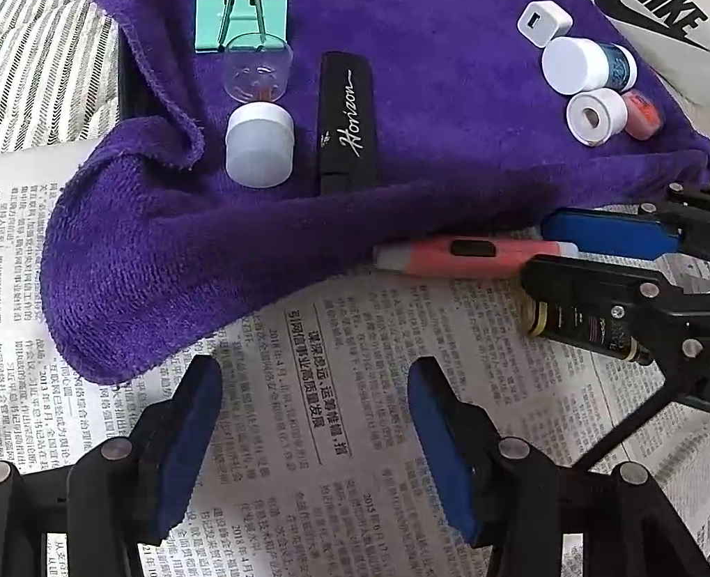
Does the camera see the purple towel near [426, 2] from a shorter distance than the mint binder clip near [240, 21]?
No.
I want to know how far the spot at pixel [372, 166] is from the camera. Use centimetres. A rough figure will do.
Around 15 centimetres.
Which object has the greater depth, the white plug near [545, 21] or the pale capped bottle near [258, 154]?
The white plug.
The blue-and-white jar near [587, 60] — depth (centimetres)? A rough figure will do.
Around 19 centimetres.
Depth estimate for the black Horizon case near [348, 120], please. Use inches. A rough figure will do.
Around 6 inches.
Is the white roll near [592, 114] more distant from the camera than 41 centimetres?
No.
